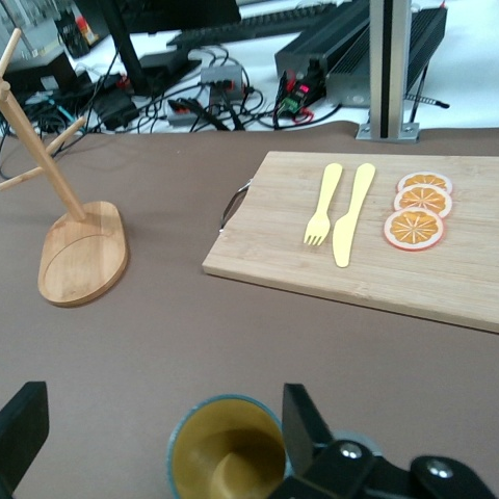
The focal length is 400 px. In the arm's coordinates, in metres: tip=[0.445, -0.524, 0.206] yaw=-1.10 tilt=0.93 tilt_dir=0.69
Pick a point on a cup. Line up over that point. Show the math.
Cup: pixel (227, 457)
Spot straight below the gripper: below the picture
Error right in the picture: about -0.020 m
Error up in the picture: about 0.052 m
Picture right, in the arm's axes = (cos(yaw), sin(yaw)) = (cos(-1.10), sin(-1.10)) = (0.454, -0.891)
Picture up, in the arm's axes = (-sin(yaw), cos(yaw)) = (0.891, 0.454)
Move = error right * picture right + error up * picture up = -0.020 * (0.454, -0.891) + 0.052 * (0.891, 0.454) = (0.037, 0.041) m
Goal = tip + move = (0.445, -0.524) + (0.037, 0.041) = (0.482, -0.483) m
Length of the move = sqrt(0.037^2 + 0.041^2) = 0.055 m
Lined up before moving (within 0.02 m)? 0.055 >= 0.02, so no
